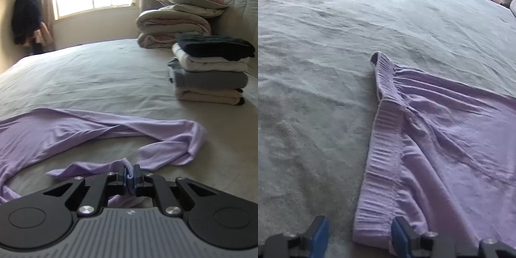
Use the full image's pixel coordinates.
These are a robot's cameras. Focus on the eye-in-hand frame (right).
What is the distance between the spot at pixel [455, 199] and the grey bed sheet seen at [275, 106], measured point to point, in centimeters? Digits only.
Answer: 16.2
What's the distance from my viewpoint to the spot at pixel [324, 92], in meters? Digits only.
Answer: 0.249
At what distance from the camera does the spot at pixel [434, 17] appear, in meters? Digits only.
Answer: 0.595
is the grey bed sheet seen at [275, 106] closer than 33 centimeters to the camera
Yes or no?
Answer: yes
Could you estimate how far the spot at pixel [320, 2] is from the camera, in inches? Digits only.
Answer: 18.0
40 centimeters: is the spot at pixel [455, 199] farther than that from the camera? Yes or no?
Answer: no
